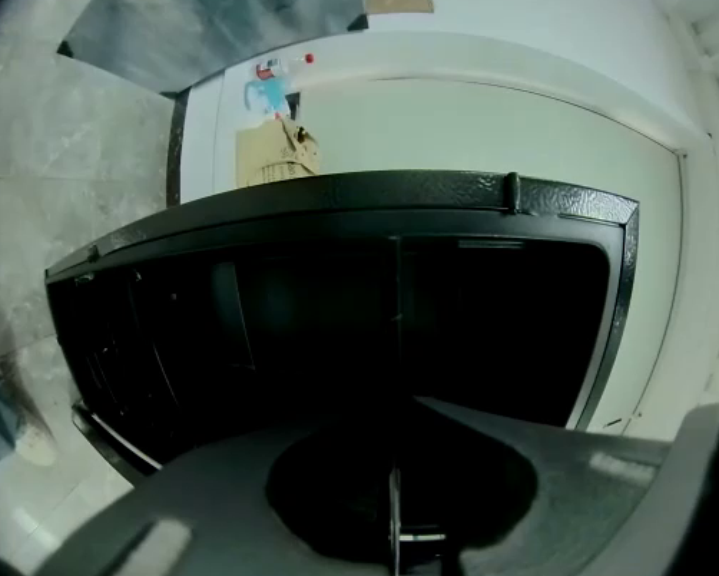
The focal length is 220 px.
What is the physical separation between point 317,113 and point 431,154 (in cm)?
42.3

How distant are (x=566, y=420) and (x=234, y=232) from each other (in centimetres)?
28.3

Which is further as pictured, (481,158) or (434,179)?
(481,158)

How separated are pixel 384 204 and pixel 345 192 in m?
0.02

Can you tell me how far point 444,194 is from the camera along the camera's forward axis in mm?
92

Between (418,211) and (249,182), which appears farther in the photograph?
(249,182)

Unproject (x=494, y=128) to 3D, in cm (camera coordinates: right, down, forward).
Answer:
(44.4, -55.3, 54.8)

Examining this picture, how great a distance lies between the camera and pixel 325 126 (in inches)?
25.23

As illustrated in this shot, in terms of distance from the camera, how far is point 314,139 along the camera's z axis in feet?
1.95

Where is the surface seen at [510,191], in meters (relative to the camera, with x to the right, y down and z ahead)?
(0.072, -0.048, 0.084)

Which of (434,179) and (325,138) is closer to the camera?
(434,179)

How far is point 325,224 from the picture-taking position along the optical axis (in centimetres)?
10.7

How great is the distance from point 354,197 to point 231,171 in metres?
0.69

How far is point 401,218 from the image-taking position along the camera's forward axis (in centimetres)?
10.0

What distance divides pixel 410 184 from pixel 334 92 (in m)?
0.84

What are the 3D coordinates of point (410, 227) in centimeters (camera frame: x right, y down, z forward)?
(2.6, -3.1, 10.6)

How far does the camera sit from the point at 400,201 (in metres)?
0.10

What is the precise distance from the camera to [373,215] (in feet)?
0.33

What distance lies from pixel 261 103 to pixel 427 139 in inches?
22.82

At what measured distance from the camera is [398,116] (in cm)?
59.6

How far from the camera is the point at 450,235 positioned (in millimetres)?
109
